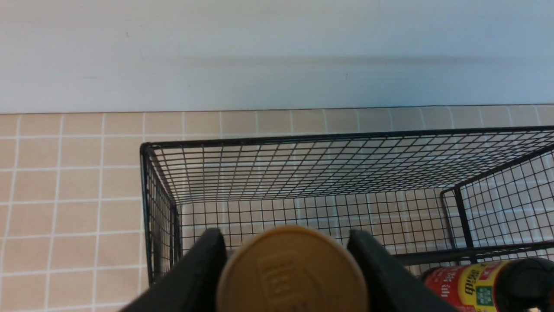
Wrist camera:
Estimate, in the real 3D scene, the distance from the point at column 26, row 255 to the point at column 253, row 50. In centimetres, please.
Looks like 33.8 centimetres.
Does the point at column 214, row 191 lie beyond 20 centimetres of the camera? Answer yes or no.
Yes
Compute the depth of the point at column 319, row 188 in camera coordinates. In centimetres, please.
Around 51.1 centimetres.
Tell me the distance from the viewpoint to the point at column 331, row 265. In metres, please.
The point at column 331, row 265 sits about 0.087 metres away.
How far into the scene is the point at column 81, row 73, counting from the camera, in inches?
It's 15.9 inches away.
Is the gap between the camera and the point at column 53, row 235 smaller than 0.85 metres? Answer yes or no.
Yes
